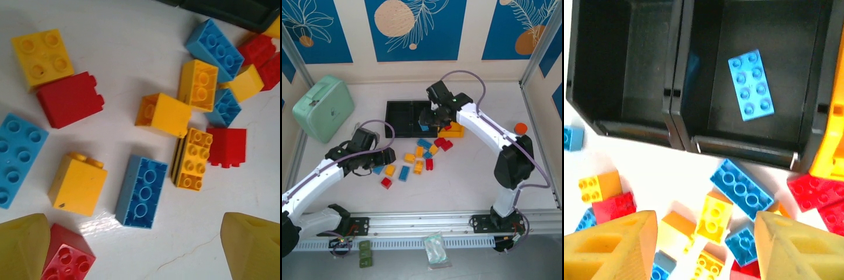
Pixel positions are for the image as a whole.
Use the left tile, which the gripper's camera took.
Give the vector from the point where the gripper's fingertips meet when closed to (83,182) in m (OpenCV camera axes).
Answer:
(-0.042, -0.002, 0.081)

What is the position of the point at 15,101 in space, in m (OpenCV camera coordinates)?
(-0.098, -0.030, 0.176)

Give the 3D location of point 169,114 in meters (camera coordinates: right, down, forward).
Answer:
(0.026, -0.023, 0.209)

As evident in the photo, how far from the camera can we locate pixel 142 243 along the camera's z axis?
0.787 ft

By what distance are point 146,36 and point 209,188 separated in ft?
0.612

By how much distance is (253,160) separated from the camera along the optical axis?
0.319 m

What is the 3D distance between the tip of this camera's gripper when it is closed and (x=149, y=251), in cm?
17.3

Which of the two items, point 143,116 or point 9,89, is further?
point 143,116

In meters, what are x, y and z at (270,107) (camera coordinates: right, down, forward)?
(0.185, -0.046, 0.330)

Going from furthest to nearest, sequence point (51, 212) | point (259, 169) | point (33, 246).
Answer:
1. point (259, 169)
2. point (51, 212)
3. point (33, 246)

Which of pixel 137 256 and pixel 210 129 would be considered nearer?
pixel 137 256

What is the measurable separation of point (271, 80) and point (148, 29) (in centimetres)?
17.8

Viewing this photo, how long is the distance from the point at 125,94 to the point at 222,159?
127 millimetres

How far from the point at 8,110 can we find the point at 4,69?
31mm

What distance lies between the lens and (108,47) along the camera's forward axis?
0.210 meters

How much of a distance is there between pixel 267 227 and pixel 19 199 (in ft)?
0.576

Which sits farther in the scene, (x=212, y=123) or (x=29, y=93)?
(x=212, y=123)

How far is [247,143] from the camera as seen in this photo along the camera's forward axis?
31.0 centimetres

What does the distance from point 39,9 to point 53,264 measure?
197mm

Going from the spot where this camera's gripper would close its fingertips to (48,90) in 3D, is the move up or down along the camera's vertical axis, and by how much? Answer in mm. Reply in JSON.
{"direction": "up", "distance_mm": 69}

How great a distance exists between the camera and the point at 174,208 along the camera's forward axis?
10.15 inches

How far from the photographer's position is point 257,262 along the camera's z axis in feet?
0.229

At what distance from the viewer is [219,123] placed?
261 mm

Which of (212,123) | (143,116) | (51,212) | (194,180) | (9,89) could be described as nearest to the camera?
(9,89)

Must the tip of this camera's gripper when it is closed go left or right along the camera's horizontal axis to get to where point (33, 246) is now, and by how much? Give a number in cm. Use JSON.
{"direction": "left", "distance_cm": 3.6}

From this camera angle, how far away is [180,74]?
0.251 metres

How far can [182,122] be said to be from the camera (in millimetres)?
217
